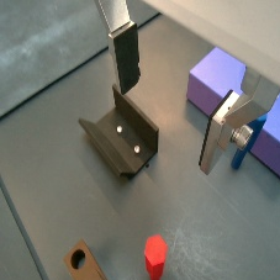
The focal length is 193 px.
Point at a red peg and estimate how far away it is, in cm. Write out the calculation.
Position in the image: (154, 256)
Edge pixels: (144, 259), (165, 259)
Size in pixels = 165 - 144 = 21 px
Physical size: about 2.1 cm
Depth = focal length * physical size / size in pixels = 193 * 2.1 / 21 = 19.3 cm
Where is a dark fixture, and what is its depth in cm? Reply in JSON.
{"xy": [121, 138], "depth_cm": 36.4}
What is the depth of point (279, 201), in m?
0.318
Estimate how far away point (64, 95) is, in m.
0.424
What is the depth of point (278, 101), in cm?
34.2
